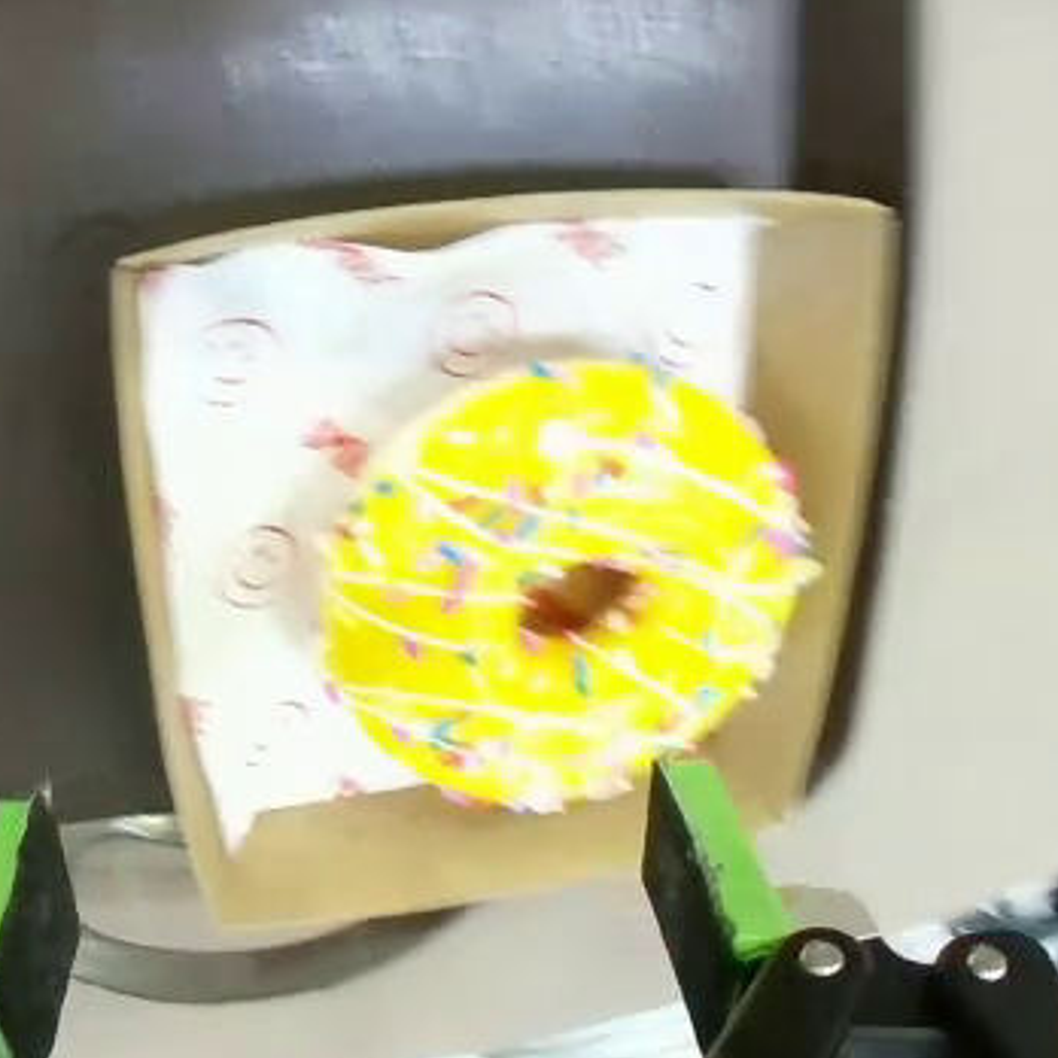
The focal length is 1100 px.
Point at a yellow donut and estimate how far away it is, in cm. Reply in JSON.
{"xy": [567, 588], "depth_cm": 19.7}
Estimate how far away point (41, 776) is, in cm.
23.8
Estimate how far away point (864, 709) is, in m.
0.269
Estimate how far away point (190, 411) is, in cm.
17.9
